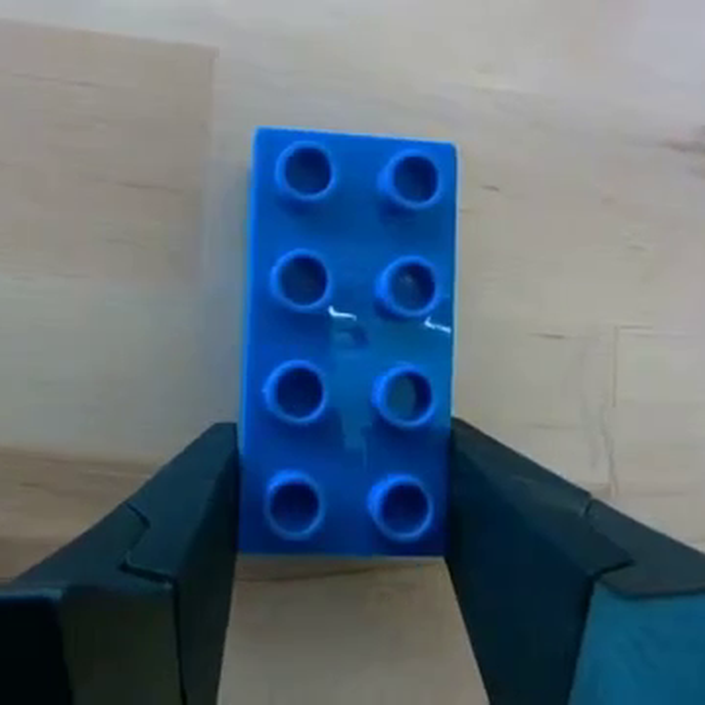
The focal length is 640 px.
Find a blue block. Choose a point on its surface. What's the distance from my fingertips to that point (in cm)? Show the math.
Where the fingertips would meet: pixel (352, 459), depth ≈ 10.9 cm
Blue block: pixel (353, 192), depth ≈ 10.1 cm
Ahead = object depth - fingertip depth = 10.1 - 10.9 = -0.8 cm
Right of the fingertips ≈ -0.1 cm
Down from the fingertips ≈ -4.3 cm
Distance = sqrt(ahead^2 + right^2 + down^2) = sqrt((-0.8)^2 + (-0.1)^2 + (-4.3)^2) = 4.4 cm
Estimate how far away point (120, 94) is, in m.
0.117
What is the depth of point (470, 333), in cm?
12.5
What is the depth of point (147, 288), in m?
0.116
